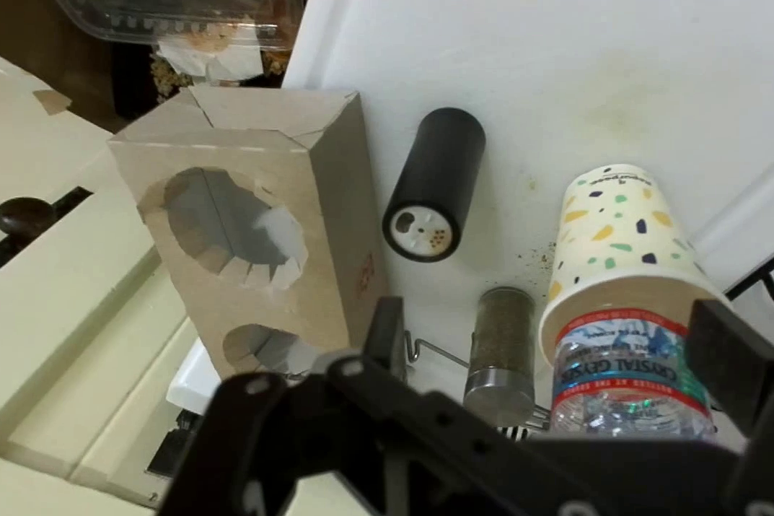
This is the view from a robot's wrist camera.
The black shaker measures 3.6 cm across.
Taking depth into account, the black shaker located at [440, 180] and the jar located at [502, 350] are 13.7 cm apart.
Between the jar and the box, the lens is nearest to the box.
